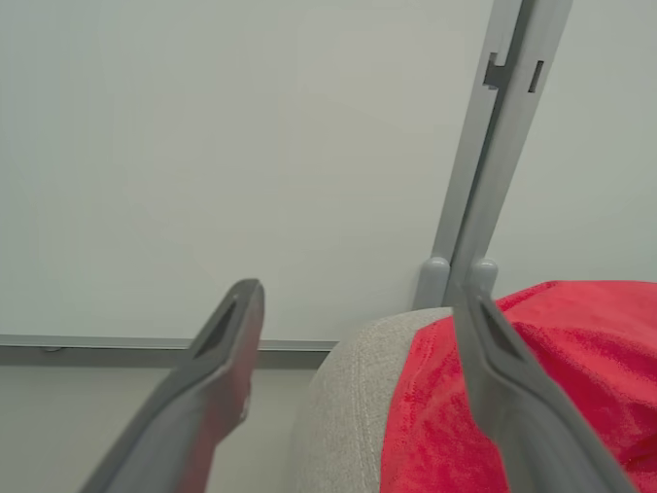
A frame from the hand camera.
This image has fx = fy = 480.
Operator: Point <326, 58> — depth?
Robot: The camera sees point <326, 58> at a depth of 0.506 m.
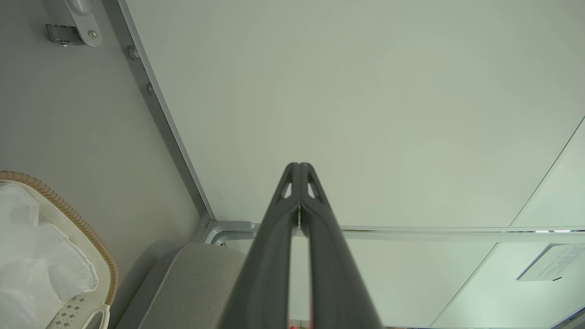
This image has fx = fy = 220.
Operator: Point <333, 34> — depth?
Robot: The camera sees point <333, 34> at a depth of 0.484 m.
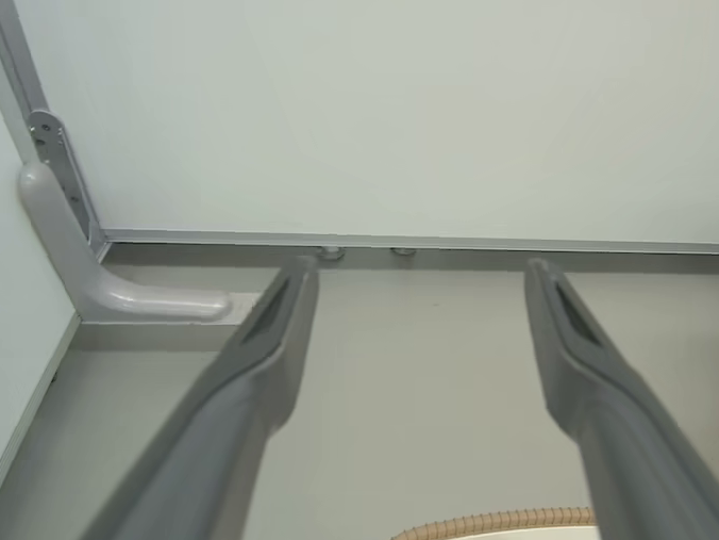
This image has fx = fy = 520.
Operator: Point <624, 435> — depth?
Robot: The camera sees point <624, 435> at a depth of 0.067 m.
